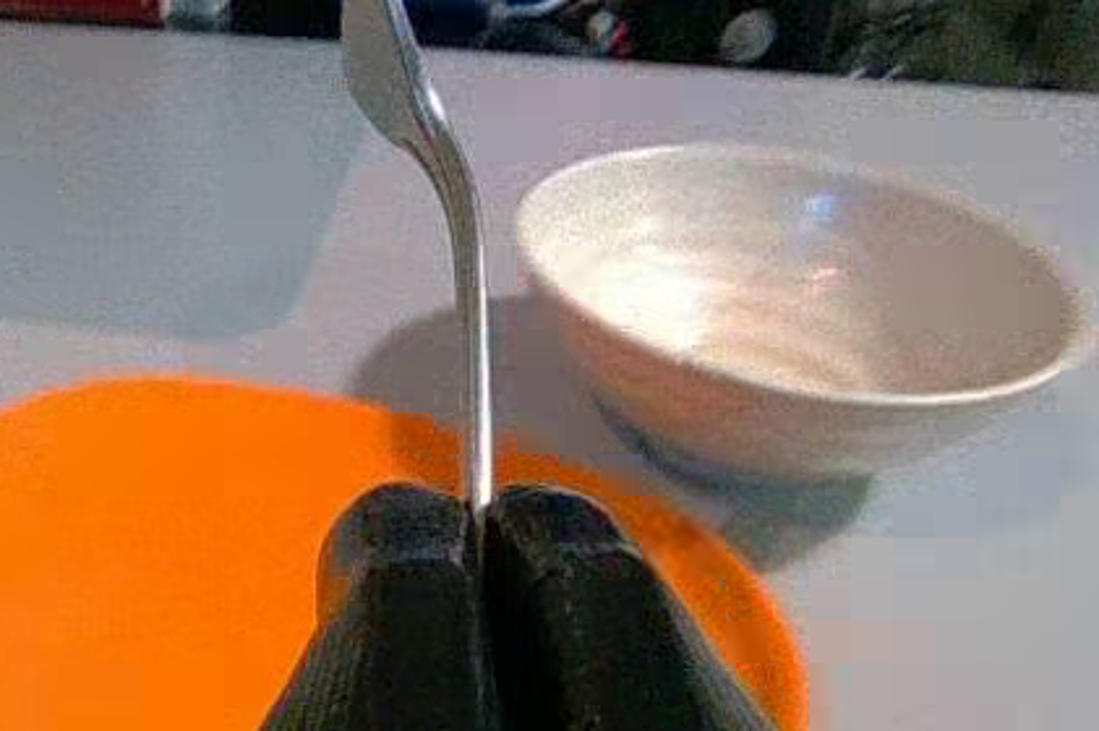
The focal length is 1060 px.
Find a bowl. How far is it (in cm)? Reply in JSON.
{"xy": [794, 317], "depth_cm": 33.8}
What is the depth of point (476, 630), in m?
0.07
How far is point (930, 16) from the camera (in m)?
0.78
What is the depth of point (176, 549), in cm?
26.8
